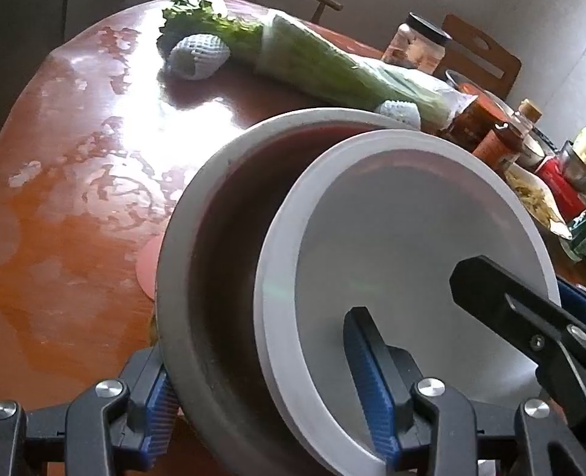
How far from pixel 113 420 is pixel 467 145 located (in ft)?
1.94

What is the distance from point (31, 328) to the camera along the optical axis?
0.17 metres

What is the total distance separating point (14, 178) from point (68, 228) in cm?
6.8

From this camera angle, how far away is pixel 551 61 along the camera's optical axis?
1055 mm

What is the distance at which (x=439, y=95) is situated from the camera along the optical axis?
0.46 metres

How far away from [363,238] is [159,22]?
1.629 ft

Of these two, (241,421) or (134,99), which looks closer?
(241,421)

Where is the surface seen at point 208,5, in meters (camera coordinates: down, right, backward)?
(-0.287, -0.102, -0.385)

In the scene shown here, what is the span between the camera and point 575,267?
524 mm

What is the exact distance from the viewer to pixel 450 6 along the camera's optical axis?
123.5cm

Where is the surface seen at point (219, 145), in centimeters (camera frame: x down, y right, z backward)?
(-8.6, -6.9, -33.5)

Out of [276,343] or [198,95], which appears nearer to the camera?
[276,343]

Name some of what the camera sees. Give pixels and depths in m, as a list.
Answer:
- round brown table (84,185): 0.248 m
- white bowl (405,257): 0.144 m
- larger grey bowl (216,281): 0.104 m

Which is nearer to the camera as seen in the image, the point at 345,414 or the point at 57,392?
the point at 345,414

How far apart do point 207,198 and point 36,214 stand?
19.1 centimetres

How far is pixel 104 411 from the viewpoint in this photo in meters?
0.07

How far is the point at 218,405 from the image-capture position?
0.09 metres

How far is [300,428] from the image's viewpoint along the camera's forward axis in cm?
7.4
